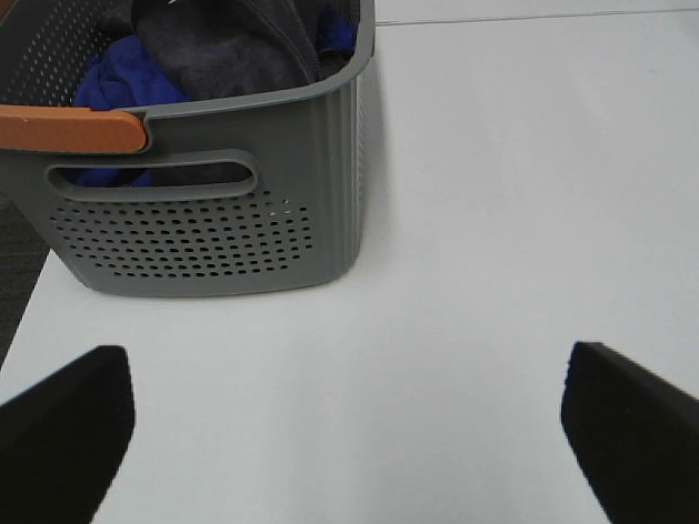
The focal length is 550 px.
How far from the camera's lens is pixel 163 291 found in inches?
16.86

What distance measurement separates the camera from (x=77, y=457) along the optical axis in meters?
0.099

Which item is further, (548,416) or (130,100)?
(130,100)

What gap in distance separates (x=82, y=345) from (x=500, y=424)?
308mm

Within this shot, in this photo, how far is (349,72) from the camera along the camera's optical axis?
0.291 m

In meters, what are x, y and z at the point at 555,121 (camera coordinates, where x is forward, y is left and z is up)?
(0.555, -0.209, 0.143)

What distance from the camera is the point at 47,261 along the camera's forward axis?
0.470m

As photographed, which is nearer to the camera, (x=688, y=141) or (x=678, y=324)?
(x=678, y=324)

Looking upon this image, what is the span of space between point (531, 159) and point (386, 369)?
10.29 inches

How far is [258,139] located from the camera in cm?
30.4

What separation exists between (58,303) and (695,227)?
1.726 ft

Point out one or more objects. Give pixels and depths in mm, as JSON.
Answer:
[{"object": "basket", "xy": [208, 219], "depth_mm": 361}]

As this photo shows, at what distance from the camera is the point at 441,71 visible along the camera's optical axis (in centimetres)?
61.9

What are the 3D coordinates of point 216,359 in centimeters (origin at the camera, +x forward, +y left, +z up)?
(40.8, 9.8, -7.1)

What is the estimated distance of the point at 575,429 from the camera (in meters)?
0.119

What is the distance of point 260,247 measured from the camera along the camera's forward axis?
1.263ft

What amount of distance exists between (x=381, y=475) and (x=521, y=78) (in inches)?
17.88

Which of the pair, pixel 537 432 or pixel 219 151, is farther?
pixel 537 432
